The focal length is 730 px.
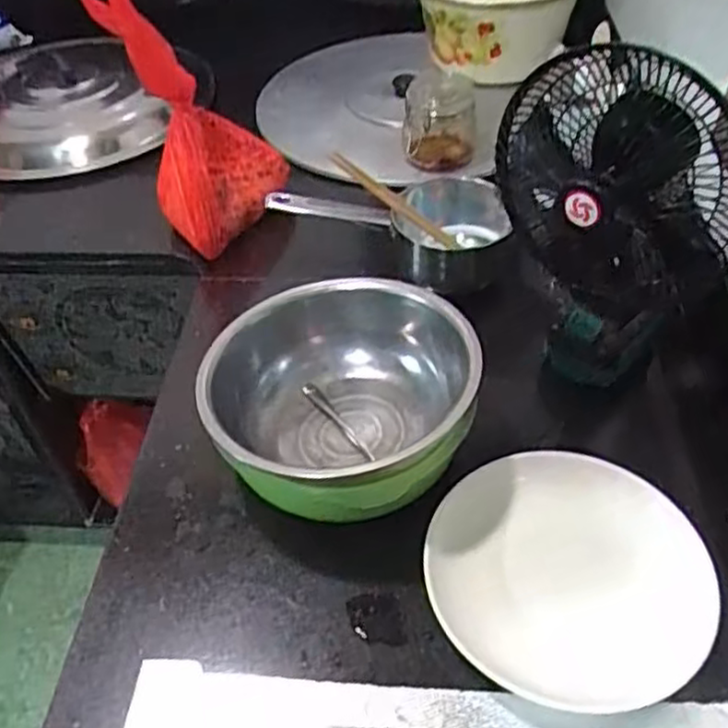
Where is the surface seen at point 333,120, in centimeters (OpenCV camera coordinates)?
(-4.6, -36.0, 108.2)

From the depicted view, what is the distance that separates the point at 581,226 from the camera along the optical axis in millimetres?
549

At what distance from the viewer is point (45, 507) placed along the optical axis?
4.481ft

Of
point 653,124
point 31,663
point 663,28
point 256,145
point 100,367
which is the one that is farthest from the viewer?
point 31,663

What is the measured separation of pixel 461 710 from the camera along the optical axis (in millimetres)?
526

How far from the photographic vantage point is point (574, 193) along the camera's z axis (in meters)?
0.539

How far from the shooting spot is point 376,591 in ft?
1.946

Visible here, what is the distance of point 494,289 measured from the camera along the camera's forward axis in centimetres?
79.9

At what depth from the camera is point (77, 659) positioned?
56.6cm

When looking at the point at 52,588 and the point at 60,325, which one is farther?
the point at 52,588

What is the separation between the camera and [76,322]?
1.054 m

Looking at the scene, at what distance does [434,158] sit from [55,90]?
557 mm

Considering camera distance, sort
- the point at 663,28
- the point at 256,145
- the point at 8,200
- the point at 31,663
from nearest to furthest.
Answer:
the point at 663,28 → the point at 256,145 → the point at 8,200 → the point at 31,663

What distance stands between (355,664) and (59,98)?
905 mm

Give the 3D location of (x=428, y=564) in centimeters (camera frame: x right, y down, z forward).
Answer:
(5.1, 15.8, 57.6)

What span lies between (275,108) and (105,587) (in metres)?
0.703

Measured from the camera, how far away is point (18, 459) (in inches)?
49.66

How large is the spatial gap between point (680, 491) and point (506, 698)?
35.2 centimetres

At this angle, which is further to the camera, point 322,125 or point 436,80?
point 322,125

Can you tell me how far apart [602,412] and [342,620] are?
1.179ft

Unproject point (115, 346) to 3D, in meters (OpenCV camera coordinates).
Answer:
(-0.372, -0.027, 1.095)

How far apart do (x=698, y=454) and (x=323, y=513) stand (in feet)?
1.348

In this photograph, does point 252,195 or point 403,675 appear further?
point 252,195
